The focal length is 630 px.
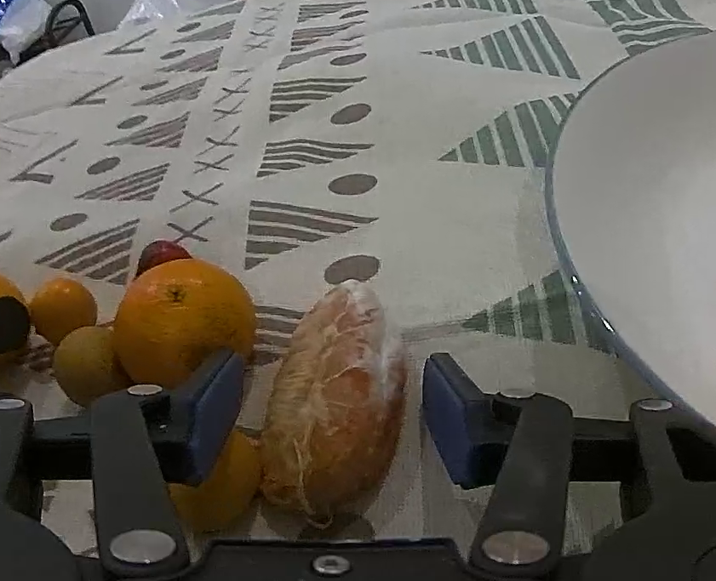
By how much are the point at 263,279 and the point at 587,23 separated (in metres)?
0.22

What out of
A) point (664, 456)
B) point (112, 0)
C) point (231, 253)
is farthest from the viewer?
point (112, 0)

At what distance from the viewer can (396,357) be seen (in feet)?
0.56

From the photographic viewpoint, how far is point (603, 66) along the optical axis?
26.9cm

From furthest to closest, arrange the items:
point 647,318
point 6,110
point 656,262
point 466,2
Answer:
point 6,110 > point 466,2 > point 656,262 > point 647,318

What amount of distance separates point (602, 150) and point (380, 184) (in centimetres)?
8.9

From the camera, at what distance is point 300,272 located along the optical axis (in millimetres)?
216

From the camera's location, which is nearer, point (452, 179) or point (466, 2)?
point (452, 179)

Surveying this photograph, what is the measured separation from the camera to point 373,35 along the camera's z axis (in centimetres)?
33.4

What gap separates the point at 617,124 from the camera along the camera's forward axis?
0.19m

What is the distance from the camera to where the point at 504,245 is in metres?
0.20

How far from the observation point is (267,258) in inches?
8.78

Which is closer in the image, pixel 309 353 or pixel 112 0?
pixel 309 353

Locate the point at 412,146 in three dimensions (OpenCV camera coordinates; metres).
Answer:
(0.022, -0.058, 0.252)

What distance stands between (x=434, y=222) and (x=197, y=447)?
143 mm

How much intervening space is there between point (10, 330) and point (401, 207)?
0.14 metres

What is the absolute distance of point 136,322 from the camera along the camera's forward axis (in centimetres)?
17.2

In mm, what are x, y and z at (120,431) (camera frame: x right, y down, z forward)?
(-32, 20, 82)

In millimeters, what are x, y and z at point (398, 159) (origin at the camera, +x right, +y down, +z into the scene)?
(16, -52, 248)

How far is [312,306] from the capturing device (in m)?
0.20

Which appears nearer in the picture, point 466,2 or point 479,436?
point 479,436

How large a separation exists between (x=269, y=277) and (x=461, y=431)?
0.416 feet

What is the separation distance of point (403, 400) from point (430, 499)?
2.9 cm
